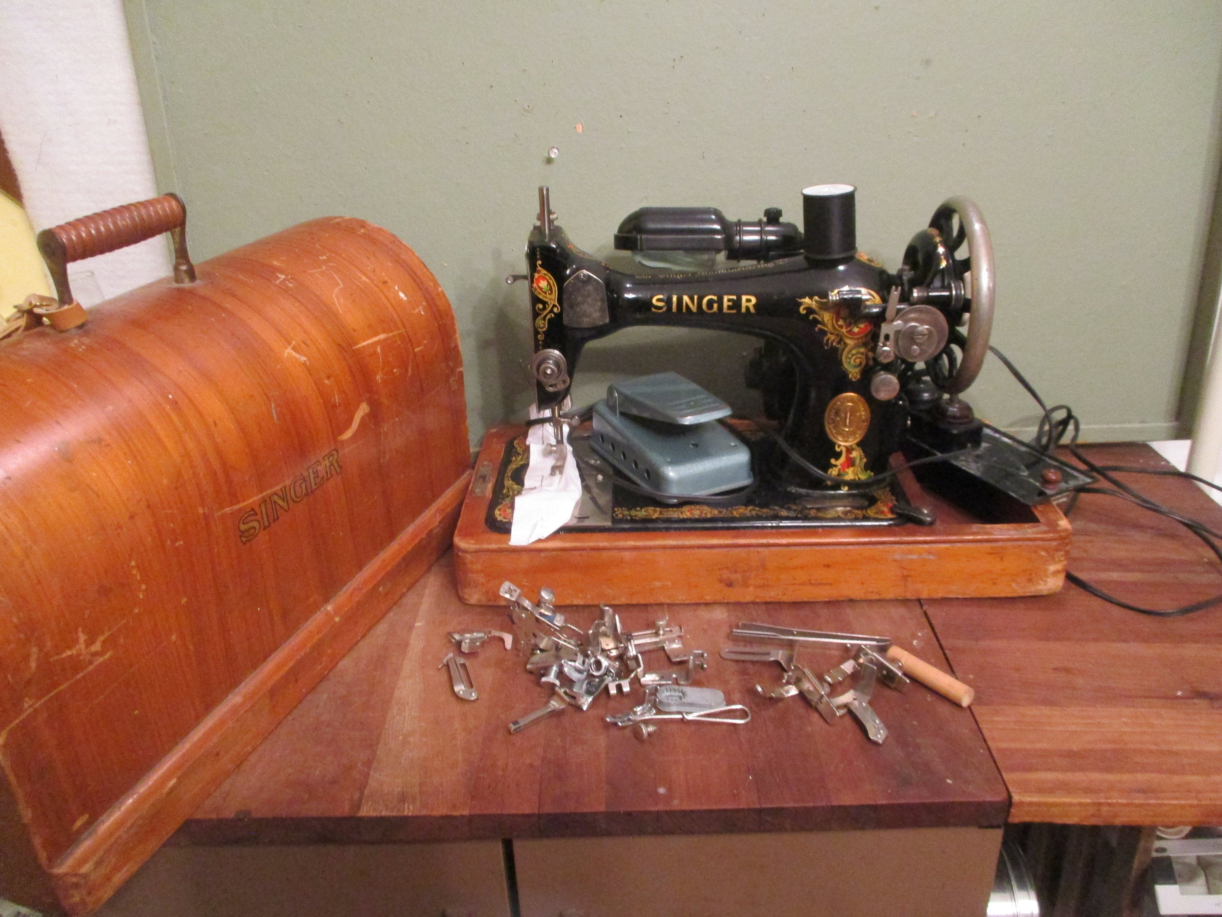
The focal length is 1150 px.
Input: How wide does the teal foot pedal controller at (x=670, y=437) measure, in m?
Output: 0.082
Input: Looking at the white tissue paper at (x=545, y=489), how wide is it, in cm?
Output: 4.1
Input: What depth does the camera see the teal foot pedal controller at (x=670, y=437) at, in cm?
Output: 82.4
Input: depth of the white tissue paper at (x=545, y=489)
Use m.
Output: 0.820
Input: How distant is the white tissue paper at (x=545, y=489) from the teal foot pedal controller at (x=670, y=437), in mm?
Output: 97
